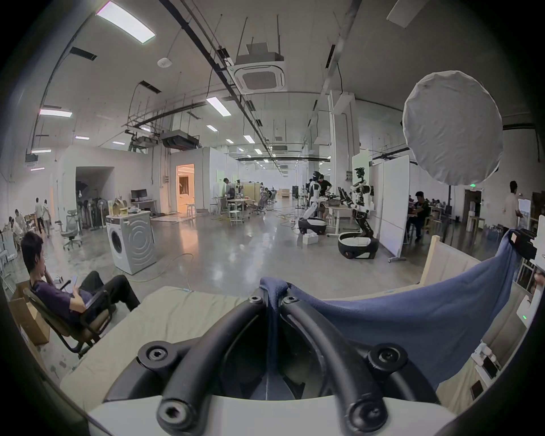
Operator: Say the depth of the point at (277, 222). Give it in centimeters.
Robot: About 524 centimeters.
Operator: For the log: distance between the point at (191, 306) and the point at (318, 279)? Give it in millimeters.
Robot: About 1641 millimeters.
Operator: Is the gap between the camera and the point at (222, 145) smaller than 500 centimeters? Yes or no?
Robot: No.
